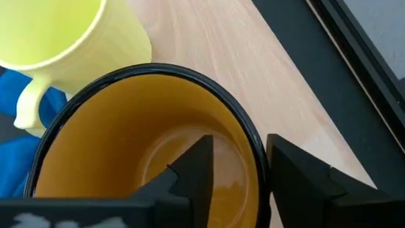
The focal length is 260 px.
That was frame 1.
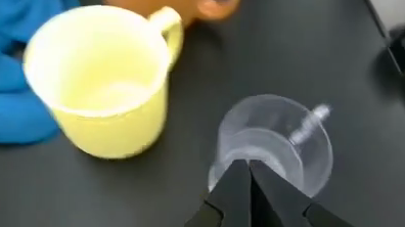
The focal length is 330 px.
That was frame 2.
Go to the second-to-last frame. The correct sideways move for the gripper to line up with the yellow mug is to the left.
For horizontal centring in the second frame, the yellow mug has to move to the right.
